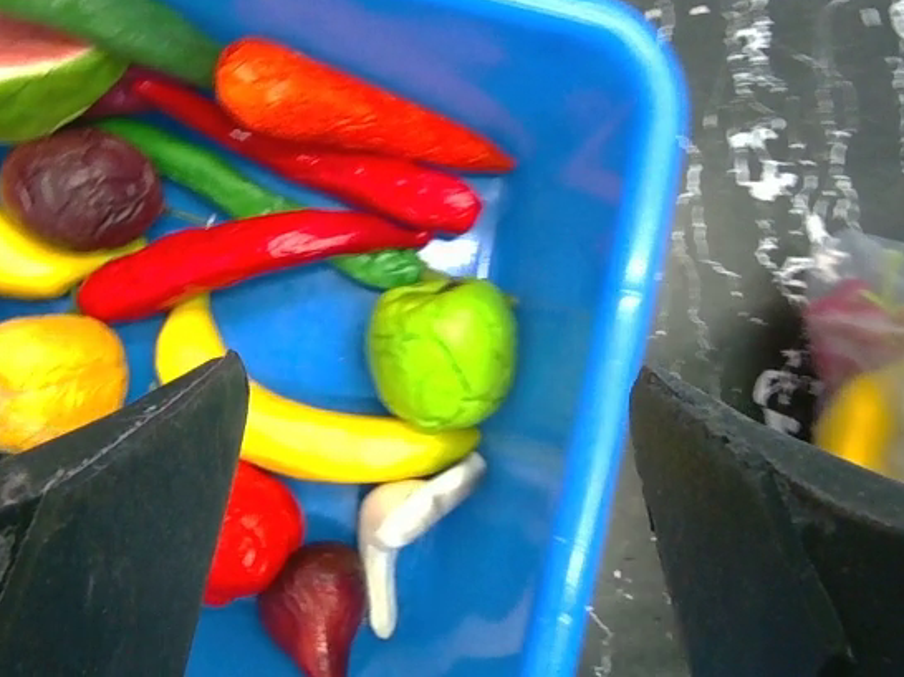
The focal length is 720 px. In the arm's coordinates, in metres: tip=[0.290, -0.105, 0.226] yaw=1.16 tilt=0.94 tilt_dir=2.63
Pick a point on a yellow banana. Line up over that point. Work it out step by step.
Yellow banana: pixel (308, 444)
Where the gripper would land: (394, 353)
Gap right in the picture ≈ -0.036 m
Gap up in the picture ≈ -0.041 m
Picture right, in the arm's axes = (cos(yaw), sin(yaw)) = (cos(1.16), sin(1.16)) = (0.399, 0.917)
Picture up, in the arm's axes = (-sin(yaw), cos(yaw)) = (-0.917, 0.399)
Move = gap right · picture right + gap up · picture up = -0.036 · (0.399, 0.917) + (-0.041) · (-0.917, 0.399) = (0.023, -0.049) m
New position = tip + move = (0.290, -0.105) + (0.023, -0.049) = (0.313, -0.154) m
Length of the move = √(0.023² + (-0.049)²) = 0.054 m
Lined up before the move (within 0.02 m)? 0.054 ≥ 0.02, so no
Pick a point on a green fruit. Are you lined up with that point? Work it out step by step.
Green fruit: pixel (439, 345)
Where the gripper would land: (394, 353)
Gap right in the picture ≈ 0.017 m
Gap up in the picture ≈ 0.003 m
Picture right, in the arm's axes = (cos(yaw), sin(yaw)) = (cos(1.16), sin(1.16)) = (0.399, 0.917)
Picture up, in the arm's axes = (-sin(yaw), cos(yaw)) = (-0.917, 0.399)
Move = gap right · picture right + gap up · picture up = 0.017 · (0.399, 0.917) + 0.003 · (-0.917, 0.399) = (0.004, 0.017) m
New position = tip + move = (0.290, -0.105) + (0.004, 0.017) = (0.294, -0.088) m
Length of the move = √(0.004² + 0.017²) = 0.017 m
Lined up (within 0.02 m)? 0.017 < 0.02, so yes
